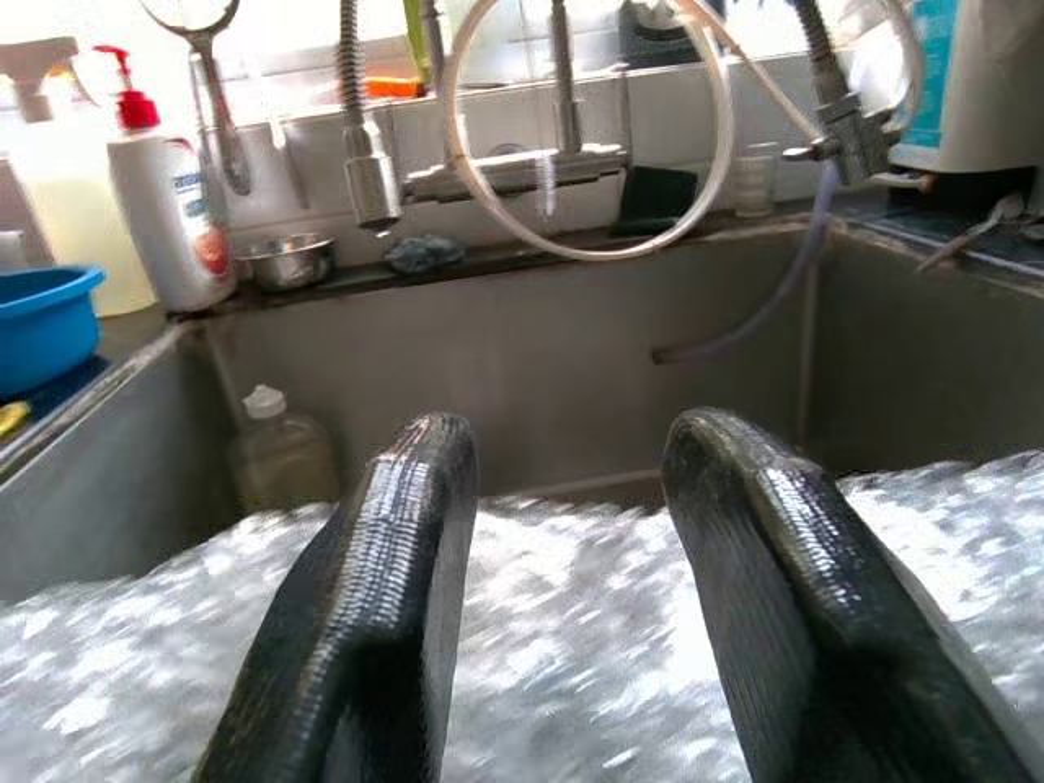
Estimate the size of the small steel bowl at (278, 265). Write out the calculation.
Physical span ≈ 6.7 cm
Edge pixels: (249, 271), (331, 255)
Apparent span = √((331 − 249)² + (271 − 255)²) = 84 px
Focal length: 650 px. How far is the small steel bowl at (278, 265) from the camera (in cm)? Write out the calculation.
Distance from the camera = focal length × physical span ÷ apparent span = 650 × 6.7 ÷ 84 = 51.8 cm
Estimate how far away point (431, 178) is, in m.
0.519
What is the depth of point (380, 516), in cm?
6.6
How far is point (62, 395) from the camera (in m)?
0.374
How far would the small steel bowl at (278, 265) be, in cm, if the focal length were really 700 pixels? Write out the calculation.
Distance from the camera = focal length × physical span ÷ apparent span = 700 × 6.7 ÷ 84 = 55.8 cm
